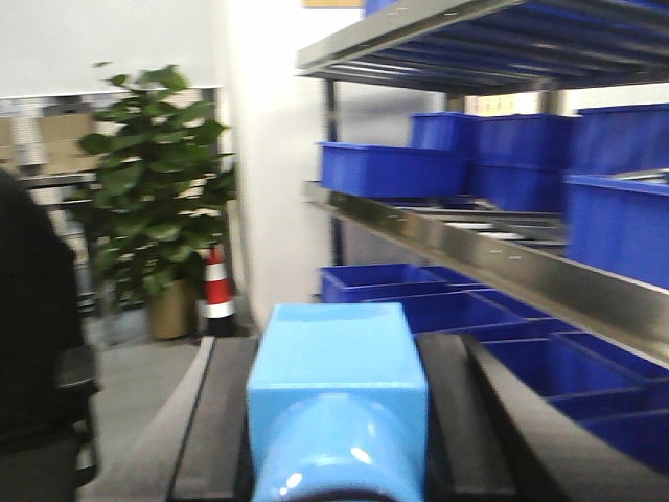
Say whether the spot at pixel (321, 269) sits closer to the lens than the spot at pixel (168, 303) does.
yes

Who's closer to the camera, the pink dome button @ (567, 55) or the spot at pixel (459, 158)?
This photo doesn't show any pink dome button.

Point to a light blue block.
(337, 350)

